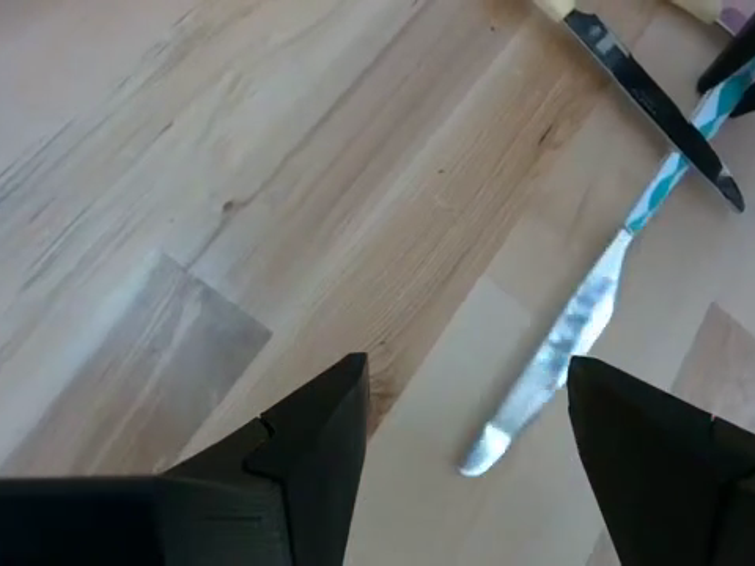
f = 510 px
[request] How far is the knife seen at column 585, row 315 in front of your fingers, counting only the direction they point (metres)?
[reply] approx. 0.078 metres
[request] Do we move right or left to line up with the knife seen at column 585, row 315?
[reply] right
